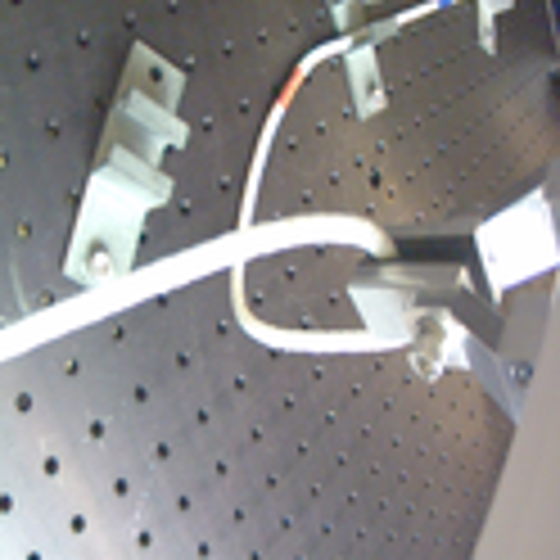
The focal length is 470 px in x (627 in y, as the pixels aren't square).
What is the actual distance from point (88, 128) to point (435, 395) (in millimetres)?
288

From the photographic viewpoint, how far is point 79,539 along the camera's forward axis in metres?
0.19

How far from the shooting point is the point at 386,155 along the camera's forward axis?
320mm

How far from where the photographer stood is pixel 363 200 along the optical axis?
0.31 m

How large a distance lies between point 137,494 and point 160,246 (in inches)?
3.55

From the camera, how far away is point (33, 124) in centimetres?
18.2

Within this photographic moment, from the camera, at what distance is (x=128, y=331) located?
210 mm

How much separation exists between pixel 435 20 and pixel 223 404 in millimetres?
293

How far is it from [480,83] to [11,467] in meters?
0.43

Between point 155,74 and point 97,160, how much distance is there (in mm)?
46

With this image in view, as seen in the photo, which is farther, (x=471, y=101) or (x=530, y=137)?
(x=530, y=137)

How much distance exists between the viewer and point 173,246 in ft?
0.74

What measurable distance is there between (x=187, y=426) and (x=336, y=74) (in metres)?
0.19

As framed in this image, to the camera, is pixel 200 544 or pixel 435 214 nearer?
pixel 200 544

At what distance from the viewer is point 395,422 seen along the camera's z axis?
32.6 cm

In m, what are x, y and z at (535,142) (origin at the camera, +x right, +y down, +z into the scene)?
(0.296, -0.119, 0.491)

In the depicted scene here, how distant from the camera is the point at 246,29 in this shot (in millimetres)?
249

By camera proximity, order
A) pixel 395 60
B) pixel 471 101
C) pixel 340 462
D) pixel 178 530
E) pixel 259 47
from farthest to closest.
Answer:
pixel 471 101 → pixel 395 60 → pixel 340 462 → pixel 259 47 → pixel 178 530

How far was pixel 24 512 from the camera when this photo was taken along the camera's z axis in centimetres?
17.8

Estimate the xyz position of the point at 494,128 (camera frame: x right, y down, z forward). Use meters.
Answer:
(0.210, -0.111, 0.424)

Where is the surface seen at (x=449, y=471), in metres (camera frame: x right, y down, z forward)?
(0.143, 0.122, 0.372)

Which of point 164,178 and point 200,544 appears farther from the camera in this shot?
point 200,544

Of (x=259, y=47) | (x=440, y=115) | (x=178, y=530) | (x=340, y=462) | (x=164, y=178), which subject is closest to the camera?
(x=164, y=178)
